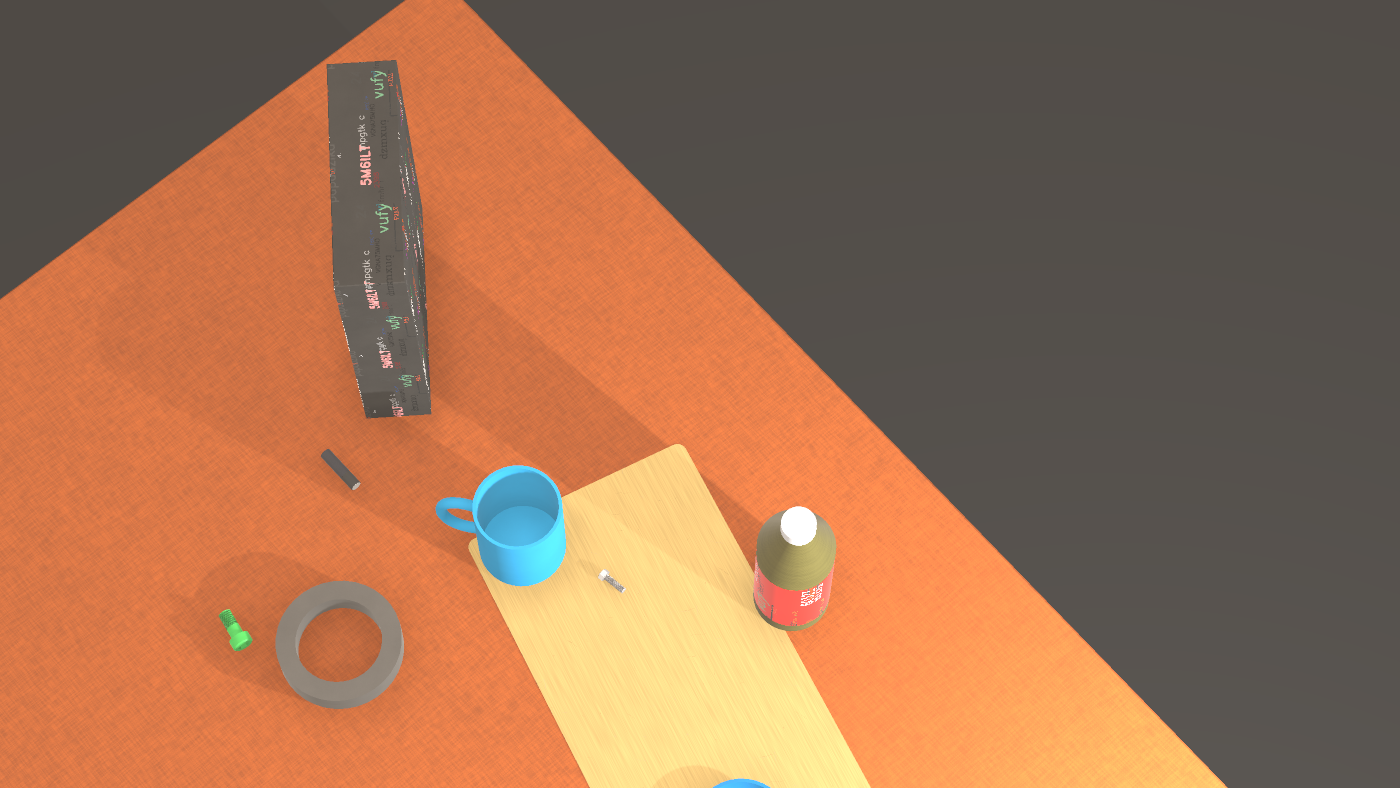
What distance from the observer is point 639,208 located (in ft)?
9.34

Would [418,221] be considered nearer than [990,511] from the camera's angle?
Yes

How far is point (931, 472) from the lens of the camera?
3.65 m

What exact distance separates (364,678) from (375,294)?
1.162ft

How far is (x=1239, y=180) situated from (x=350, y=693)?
5.309ft

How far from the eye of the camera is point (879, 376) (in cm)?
370.1

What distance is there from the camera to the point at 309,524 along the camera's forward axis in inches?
107.13

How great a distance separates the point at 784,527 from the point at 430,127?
0.60 meters

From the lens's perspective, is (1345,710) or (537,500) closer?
(537,500)

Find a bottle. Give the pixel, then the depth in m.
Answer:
[794,569], 2.557 m

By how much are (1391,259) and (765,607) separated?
141.6 cm

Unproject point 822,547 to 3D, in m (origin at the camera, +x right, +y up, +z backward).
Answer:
(0.103, -0.130, -2.559)

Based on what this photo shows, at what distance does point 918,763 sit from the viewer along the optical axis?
2640 millimetres

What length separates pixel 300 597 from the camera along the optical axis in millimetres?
2669

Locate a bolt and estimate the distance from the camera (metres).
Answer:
[235, 631], 2.666 metres

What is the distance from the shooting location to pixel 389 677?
2.65 metres

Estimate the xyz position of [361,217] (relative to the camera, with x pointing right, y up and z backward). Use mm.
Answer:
(-282, 147, -2521)

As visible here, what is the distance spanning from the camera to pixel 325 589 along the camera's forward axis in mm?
2672
